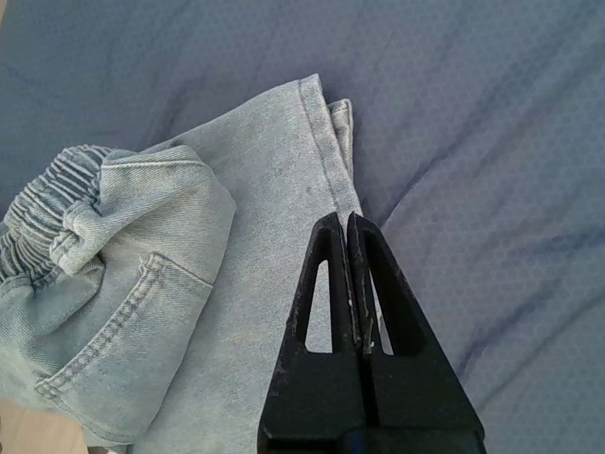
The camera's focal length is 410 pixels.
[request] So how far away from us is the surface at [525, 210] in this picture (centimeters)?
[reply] 25.5 centimeters or so.
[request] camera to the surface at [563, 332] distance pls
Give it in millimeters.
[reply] 247 millimeters.
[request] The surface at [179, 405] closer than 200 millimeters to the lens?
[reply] no
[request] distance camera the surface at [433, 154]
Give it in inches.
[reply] Somewhere near 10.8 inches.
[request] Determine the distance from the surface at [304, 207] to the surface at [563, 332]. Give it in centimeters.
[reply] Best guess: 18.6 centimeters.
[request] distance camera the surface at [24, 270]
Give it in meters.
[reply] 0.264 meters.
